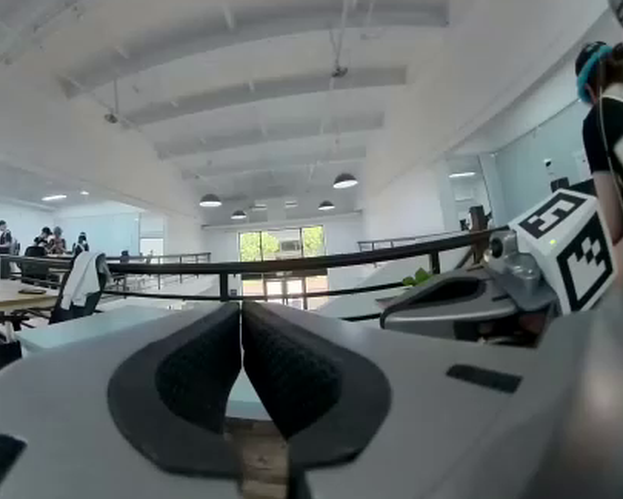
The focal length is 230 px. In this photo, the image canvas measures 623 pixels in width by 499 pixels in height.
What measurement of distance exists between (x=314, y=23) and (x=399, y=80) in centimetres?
225.2

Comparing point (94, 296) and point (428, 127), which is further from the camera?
point (428, 127)

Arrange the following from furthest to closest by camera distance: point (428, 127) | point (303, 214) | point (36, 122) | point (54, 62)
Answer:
point (303, 214)
point (428, 127)
point (36, 122)
point (54, 62)

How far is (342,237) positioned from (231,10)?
5794mm

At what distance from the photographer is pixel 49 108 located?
1.522m

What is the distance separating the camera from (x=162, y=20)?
1441 mm

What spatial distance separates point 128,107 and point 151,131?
1046 mm

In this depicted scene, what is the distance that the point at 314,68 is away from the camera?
10.420ft

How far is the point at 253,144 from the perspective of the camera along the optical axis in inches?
195.14

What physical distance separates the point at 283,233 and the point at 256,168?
198.2 centimetres

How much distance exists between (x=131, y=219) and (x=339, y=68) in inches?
229.70

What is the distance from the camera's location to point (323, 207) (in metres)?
6.653

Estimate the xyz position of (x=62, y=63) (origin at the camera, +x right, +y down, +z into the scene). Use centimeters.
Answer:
(-324.9, -240.7, 122.6)

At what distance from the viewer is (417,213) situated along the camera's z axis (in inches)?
198.07

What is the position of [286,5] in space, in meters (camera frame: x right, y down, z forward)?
(-0.063, -2.810, 1.800)

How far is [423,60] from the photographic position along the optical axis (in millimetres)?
3112

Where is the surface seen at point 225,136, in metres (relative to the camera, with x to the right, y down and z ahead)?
(-1.976, -2.694, 4.783)

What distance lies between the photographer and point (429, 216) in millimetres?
4674

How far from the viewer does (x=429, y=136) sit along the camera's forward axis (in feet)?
12.524

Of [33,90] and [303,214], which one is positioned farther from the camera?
[303,214]

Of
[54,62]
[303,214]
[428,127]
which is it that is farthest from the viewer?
[303,214]

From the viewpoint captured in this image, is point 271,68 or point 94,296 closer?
point 94,296

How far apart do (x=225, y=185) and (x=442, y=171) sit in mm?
5606
